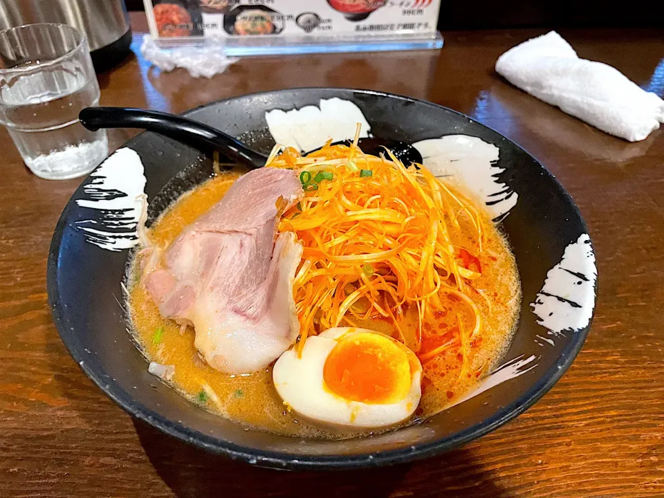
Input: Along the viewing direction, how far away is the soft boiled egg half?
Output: ~25.4 cm
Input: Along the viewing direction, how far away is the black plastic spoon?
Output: ~33.6 cm
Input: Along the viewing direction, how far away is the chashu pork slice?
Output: ~28.5 cm
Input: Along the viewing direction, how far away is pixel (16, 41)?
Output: ~37.9 cm
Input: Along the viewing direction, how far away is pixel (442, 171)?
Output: ~34.1 cm
